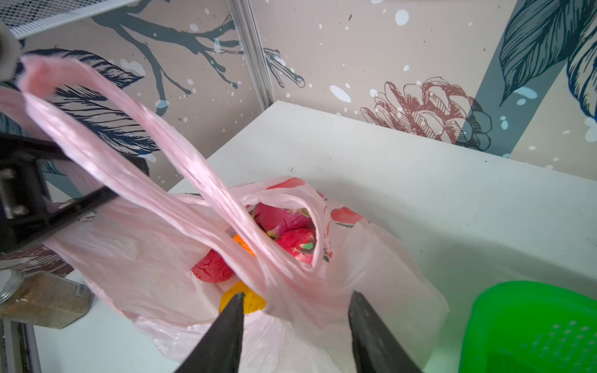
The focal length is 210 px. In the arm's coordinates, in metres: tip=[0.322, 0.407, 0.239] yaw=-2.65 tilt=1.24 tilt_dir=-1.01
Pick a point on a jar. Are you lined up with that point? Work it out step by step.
Jar: pixel (53, 301)
Going straight down, the gripper lands at: (331, 361)
Gap right in the image ≈ -0.402 m
Gap up in the image ≈ 0.070 m
Image right, in the arm's axes = (cos(yaw), sin(yaw)) = (cos(-2.65), sin(-2.65)) = (-0.882, -0.472)
Image up, in the arm's axes = (-sin(yaw), cos(yaw)) = (0.472, -0.882)
Move = gap right × image right + gap up × image up = -0.402 × (-0.882, -0.472) + 0.070 × (0.472, -0.882) = (0.388, 0.128) m
Goal = tip + move = (0.322, 0.407) + (0.388, 0.128) = (0.710, 0.535) m
Length of the move = √(0.388² + 0.128²) = 0.409 m
Lined up (within 0.02 m)? 0.409 ≥ 0.02, so no
